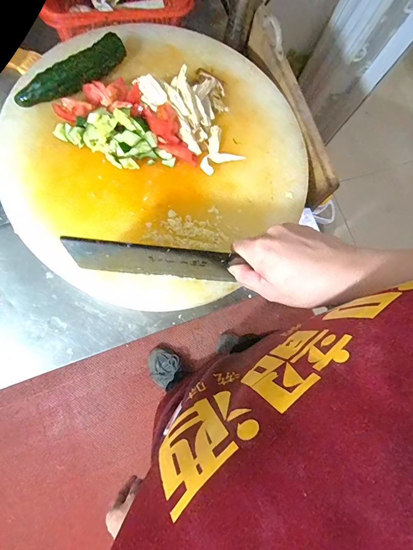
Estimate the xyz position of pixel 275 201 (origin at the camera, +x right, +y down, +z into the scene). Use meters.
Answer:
(0.096, -0.102, 0.436)

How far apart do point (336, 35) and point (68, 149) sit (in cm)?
84.0

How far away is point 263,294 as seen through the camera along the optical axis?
0.30 meters

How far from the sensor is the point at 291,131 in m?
0.47

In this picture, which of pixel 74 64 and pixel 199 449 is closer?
pixel 199 449

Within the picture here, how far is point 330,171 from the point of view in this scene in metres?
0.45

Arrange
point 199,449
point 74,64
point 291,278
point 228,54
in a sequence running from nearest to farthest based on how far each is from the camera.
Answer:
1. point 199,449
2. point 291,278
3. point 74,64
4. point 228,54

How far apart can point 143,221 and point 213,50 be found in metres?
0.29

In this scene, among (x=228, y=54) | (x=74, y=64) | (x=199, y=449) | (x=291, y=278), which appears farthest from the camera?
(x=228, y=54)

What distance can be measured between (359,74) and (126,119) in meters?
0.84

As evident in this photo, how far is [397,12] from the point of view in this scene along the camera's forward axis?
2.416 ft

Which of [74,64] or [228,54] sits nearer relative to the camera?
[74,64]

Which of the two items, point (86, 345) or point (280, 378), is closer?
point (280, 378)

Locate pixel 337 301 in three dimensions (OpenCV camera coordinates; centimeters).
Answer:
(10.9, 2.2, 26.0)

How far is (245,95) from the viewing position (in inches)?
18.29

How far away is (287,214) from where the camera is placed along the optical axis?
43.4 cm

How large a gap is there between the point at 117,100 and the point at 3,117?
0.481 ft

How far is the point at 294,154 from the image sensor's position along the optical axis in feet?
1.50

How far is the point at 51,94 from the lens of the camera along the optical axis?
396 mm

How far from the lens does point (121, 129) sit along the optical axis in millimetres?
399

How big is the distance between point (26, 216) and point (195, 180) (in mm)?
215

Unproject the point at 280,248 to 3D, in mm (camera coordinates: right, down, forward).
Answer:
(64, -23, 273)

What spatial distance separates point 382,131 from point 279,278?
1.83 m
